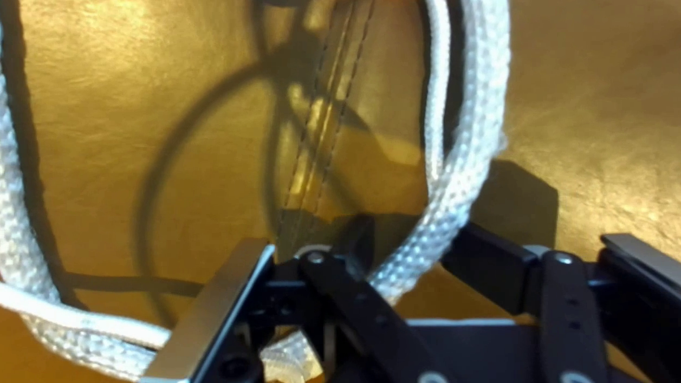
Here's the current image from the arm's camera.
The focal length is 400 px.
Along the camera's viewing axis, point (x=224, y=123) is 13.9 cm out.
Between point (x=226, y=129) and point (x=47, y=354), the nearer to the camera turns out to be point (x=226, y=129).
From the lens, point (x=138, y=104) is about 13.6 cm away.
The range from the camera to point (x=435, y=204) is 14.1 cm.
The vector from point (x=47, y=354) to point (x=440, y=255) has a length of 16.5 cm.
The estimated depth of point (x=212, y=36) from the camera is 13.1 cm.
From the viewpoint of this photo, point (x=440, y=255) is 14.6 cm away.
